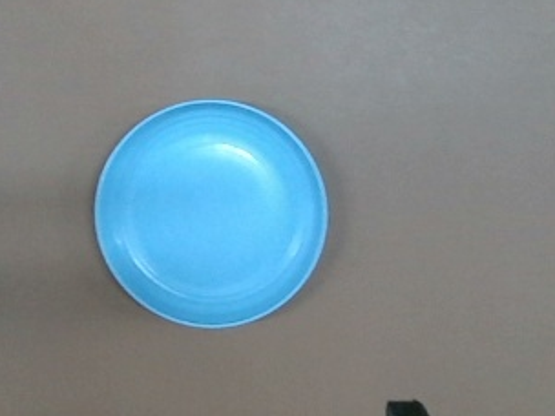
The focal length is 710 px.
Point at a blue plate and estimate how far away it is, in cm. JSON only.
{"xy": [210, 214], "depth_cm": 62.3}
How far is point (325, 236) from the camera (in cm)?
62.7
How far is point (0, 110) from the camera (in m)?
0.631
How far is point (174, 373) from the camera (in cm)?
64.4
